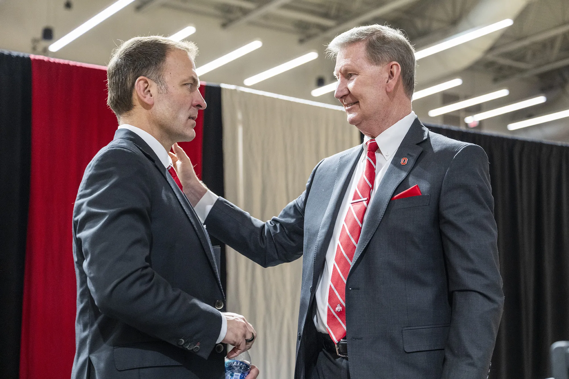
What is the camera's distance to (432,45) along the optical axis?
11.9 metres

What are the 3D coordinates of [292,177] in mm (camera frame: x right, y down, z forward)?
(56, -91, 3984)

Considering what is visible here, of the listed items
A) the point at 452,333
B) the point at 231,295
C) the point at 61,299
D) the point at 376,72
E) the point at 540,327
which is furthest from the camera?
the point at 540,327

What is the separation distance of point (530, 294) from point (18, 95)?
4590 millimetres

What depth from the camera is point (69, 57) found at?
9.19 metres

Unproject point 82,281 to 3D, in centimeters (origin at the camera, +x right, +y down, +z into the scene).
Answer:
(-57, 26, 150)

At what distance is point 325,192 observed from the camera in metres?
2.11

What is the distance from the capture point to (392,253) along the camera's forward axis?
67.3 inches

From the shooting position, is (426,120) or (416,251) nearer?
(416,251)

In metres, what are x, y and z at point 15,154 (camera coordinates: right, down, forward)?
(-1.48, -0.19, 2.92)

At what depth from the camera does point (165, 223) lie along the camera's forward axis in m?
1.53

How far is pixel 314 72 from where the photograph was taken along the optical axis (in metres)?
12.6

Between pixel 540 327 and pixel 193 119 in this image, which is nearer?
pixel 193 119

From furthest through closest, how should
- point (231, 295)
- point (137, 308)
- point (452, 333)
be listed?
point (231, 295) > point (452, 333) > point (137, 308)

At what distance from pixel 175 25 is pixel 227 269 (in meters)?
7.89

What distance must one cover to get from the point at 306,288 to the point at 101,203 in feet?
2.74

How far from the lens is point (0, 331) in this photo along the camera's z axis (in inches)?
111

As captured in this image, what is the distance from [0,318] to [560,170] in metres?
5.02

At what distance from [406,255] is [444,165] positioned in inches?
12.7

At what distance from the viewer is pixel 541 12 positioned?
1146 centimetres

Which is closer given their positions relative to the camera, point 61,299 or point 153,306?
point 153,306

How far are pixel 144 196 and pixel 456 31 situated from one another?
11470mm

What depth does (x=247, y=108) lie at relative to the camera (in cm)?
380
